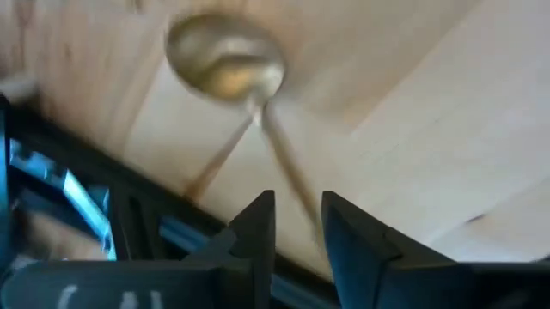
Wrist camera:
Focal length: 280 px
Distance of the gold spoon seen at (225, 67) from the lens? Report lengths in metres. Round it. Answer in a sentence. Seen from the camera, the gold spoon seen at (225, 67) lies at a depth of 0.15m.
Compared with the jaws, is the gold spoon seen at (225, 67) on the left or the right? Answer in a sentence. The side of the gripper that the gold spoon seen at (225, 67) is on is the left.
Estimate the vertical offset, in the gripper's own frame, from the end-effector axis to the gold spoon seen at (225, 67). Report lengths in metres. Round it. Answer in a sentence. In the wrist view, the vertical jog that puts the tool tip in line with the gold spoon seen at (225, 67) is 0.05m up.
